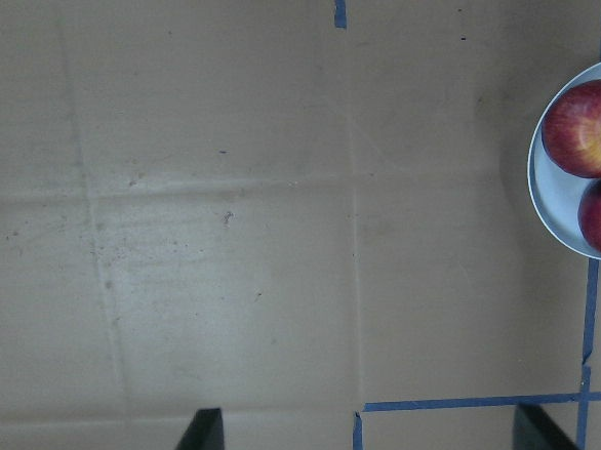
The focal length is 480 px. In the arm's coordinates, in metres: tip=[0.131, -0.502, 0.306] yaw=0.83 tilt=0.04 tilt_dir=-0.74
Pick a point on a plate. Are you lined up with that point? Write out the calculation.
Plate: at (557, 190)
Spot straight below the gripper: (345, 263)
Gap right in the picture ≈ 0.196 m
Gap up in the picture ≈ 0.066 m
Picture right, in the arm's axes = (cos(yaw), sin(yaw)) = (cos(0.83), sin(0.83)) = (0.675, 0.738)
Picture up, in the arm's axes = (-sin(yaw), cos(yaw)) = (-0.738, 0.675)
Move = gap right × picture right + gap up × picture up = 0.196 × (0.675, 0.738) + 0.066 × (-0.738, 0.675) = (0.084, 0.189) m
Goal = tip + move = (0.131, -0.502) + (0.084, 0.189) = (0.215, -0.313) m
Distance to move = √(0.084² + 0.189²) = 0.207 m
Lined up (within 0.02 m)? 0.207 ≥ 0.02, so no
